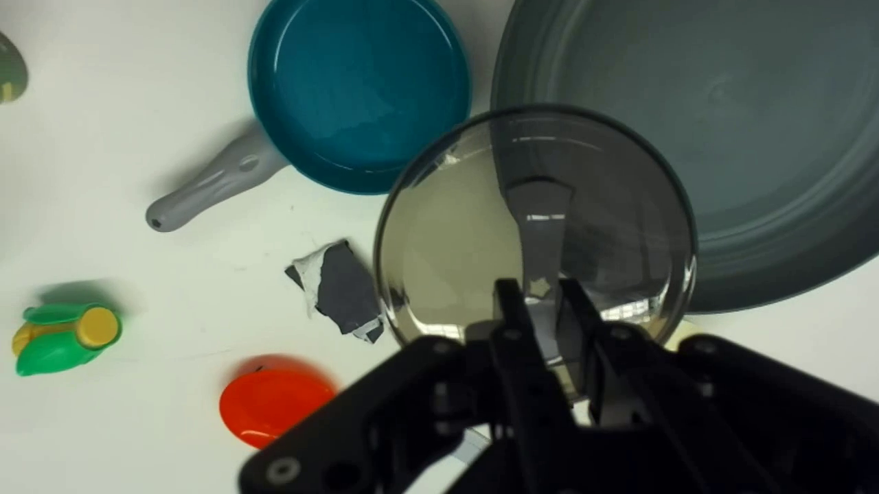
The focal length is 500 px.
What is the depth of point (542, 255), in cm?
16.9
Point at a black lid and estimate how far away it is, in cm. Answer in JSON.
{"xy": [487, 226], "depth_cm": 17.5}
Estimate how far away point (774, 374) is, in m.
0.108
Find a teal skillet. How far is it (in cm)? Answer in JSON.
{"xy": [361, 90], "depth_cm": 28.1}
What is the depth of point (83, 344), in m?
0.334
